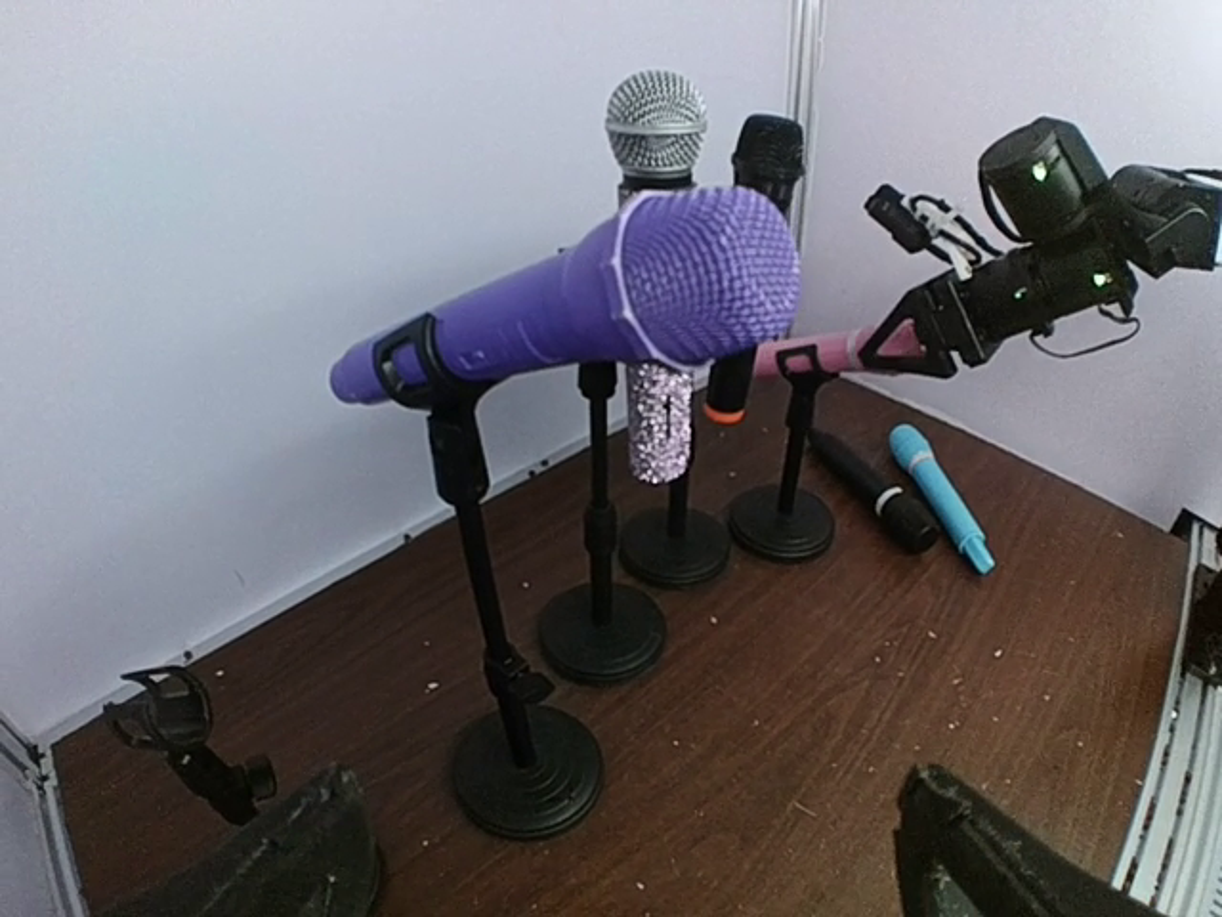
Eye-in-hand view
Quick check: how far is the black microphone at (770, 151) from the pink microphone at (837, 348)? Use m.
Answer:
0.191 meters.
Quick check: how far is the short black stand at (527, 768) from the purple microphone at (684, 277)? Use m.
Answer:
0.386 meters.
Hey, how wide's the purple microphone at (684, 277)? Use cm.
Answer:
3.7 centimeters.
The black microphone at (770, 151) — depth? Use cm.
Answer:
36.8 centimeters.
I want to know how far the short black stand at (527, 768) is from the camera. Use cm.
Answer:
42.2 centimeters.
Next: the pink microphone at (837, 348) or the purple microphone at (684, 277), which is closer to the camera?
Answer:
The purple microphone.
